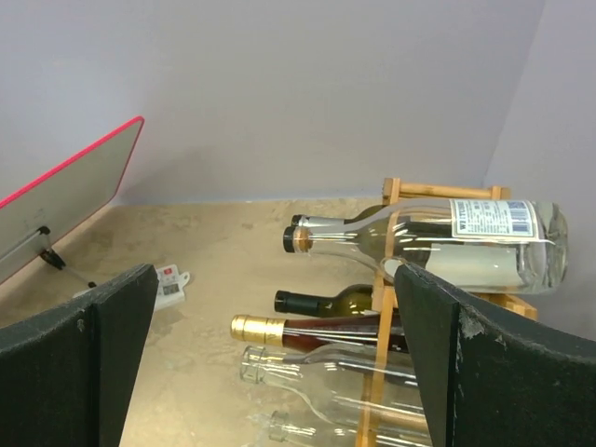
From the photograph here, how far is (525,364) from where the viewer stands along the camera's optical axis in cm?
7.4

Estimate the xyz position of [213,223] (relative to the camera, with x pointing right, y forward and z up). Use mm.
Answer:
(-161, 761, -1)

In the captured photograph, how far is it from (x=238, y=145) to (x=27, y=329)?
25.77 inches

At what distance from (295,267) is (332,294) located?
8.1cm

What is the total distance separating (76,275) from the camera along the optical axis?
68.7cm

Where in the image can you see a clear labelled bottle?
[473, 240]

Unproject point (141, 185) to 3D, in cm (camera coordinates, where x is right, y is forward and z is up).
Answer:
(-31.2, 78.8, 7.5)

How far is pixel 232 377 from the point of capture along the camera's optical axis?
54.5cm

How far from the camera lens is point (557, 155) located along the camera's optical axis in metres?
0.546

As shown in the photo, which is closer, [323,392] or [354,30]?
[323,392]

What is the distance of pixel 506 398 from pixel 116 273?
0.707 meters

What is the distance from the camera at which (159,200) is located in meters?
0.813

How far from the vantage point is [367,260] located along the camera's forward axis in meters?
0.415

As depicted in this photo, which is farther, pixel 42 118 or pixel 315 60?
pixel 42 118

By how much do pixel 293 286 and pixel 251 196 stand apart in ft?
0.764

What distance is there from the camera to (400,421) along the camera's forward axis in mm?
332

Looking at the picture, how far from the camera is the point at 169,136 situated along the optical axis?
0.706 metres

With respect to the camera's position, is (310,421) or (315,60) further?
(315,60)

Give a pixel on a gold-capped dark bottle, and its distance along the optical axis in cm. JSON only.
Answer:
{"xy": [315, 330], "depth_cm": 42.0}
